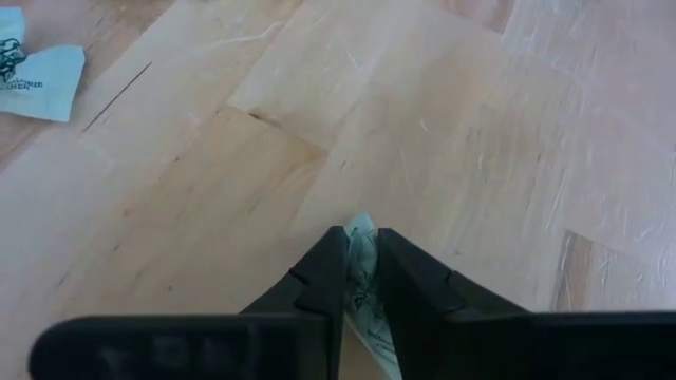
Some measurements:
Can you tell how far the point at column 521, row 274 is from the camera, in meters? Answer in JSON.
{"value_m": 0.114}
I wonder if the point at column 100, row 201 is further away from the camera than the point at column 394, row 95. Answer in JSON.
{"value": false}
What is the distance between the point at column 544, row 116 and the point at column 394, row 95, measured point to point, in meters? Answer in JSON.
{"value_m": 0.063}
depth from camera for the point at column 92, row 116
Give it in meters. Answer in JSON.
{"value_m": 0.118}
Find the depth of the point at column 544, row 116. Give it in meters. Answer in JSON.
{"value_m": 0.141}
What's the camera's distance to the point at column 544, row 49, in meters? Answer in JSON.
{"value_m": 0.155}
